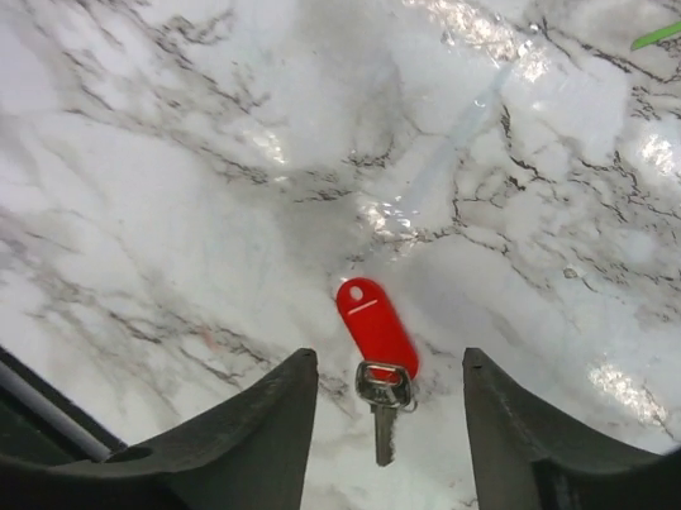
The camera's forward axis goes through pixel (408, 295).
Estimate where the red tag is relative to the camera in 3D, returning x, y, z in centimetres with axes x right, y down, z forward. (-1.5, 0.9, 20.0)
